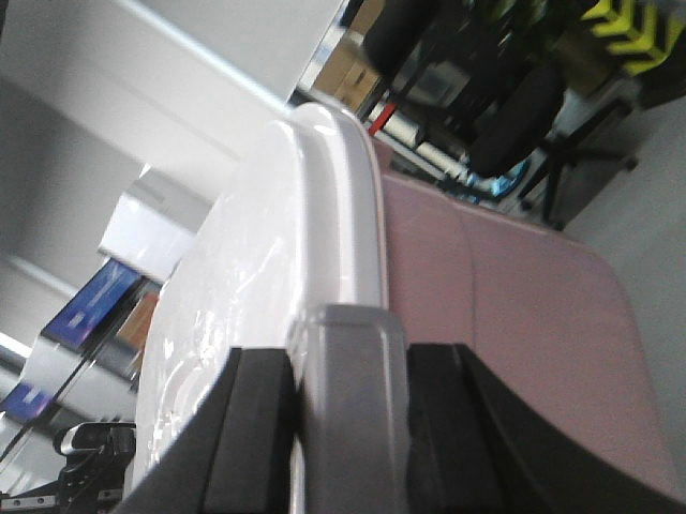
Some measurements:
Between the point at x=162, y=496 and the point at x=597, y=280, the lens is nearest to the point at x=162, y=496.
From the point at x=162, y=496 to the point at x=597, y=280 it is 0.305 meters.
Of the pair the point at x=436, y=426 and the point at x=575, y=417, the one farther out is the point at x=575, y=417.
In this image, the point at x=327, y=398 is behind the point at x=549, y=455 by roughly 0.021 meters.
